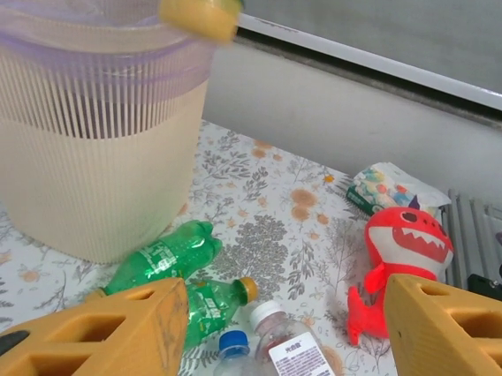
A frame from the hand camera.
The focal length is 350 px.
Need to align with the white-capped bottle @ <289, 349>: what's my horizontal and vertical correction in m? right by 0.007, down by 0.250
To center the gripper on the red shark toy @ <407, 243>, go left or right? right
Side offset from my fingertips to the green bottle @ <175, 256> in m? left by 0.123
Left/right offset of the yellow cap @ <248, 282> with respect to the end effector in m? left by 0.041
From the fingertips, how far forward (along the gripper axis) is the green bottle @ <175, 256> in m? Just the number. 0.241
how far is the white-capped bottle @ <289, 349> in front of gripper along the direction its pointing
Measure in m. Just the number. 0.168
